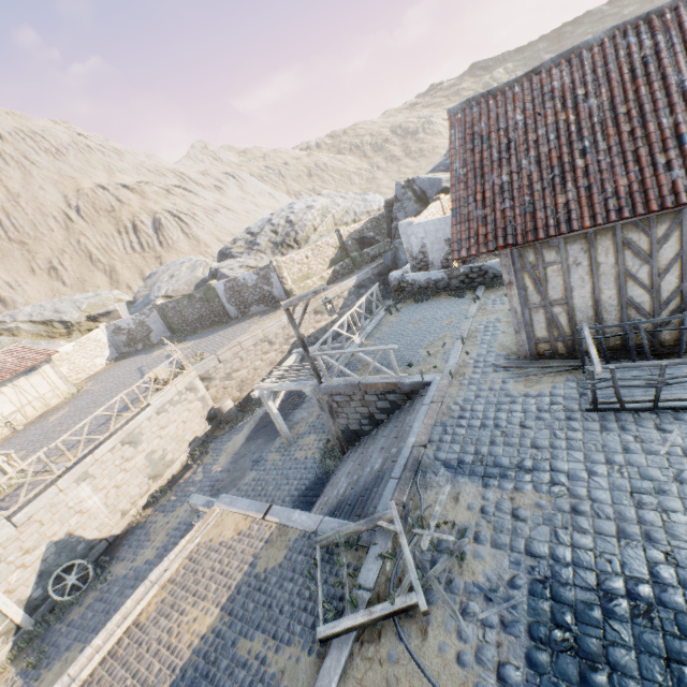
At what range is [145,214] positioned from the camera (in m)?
57.8

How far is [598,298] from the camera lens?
6.98 metres

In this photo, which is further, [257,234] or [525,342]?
[257,234]

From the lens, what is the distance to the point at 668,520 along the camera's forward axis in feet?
14.5

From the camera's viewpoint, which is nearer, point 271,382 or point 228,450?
point 271,382

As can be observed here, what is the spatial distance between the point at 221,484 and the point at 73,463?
18.0 feet

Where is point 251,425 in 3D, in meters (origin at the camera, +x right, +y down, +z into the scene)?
(-4.72, 4.22, 17.66)

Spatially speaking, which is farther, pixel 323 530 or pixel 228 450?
pixel 228 450

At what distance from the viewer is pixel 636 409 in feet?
19.5

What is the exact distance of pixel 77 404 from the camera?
21.3 m

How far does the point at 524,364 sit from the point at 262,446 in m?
11.7

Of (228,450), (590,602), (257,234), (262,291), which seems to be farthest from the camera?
(257,234)

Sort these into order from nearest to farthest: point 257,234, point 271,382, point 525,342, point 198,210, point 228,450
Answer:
point 525,342 → point 271,382 → point 228,450 → point 257,234 → point 198,210

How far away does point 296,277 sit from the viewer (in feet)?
81.5

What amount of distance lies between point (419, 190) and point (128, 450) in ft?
75.0

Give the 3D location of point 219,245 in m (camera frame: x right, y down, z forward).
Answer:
(-19.86, -15.74, 55.03)

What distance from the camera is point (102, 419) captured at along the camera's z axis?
16.8 metres

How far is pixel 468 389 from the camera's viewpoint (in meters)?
8.30

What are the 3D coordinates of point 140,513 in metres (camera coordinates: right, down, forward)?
(-8.54, 7.14, 14.42)

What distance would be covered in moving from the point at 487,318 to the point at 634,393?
17.4 feet

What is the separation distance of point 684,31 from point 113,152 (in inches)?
3874

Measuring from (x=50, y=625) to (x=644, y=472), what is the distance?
651 inches

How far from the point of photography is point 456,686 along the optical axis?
12.3 feet
